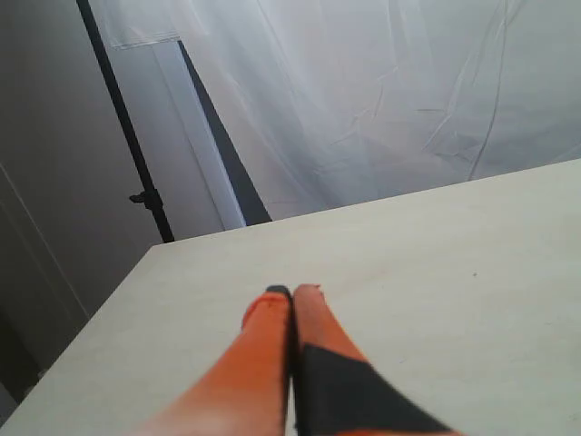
the dark stand seen at (x=152, y=197) z distance from camera	0.823 m.
the spot at (x=513, y=37) distance from viewpoint	0.704 m.
relative depth the spot at (x=172, y=76) wrt the spot at (x=525, y=323)	0.519 m.
the spot at (x=34, y=337) or the spot at (x=55, y=123) nearer camera	The spot at (x=55, y=123).
the spot at (x=113, y=78) depth value	0.728 m.
point-to-point distance the spot at (x=525, y=323)–the dark stand seen at (x=152, y=197)	0.639 m.
the spot at (x=565, y=65) observed depth	0.711 m.
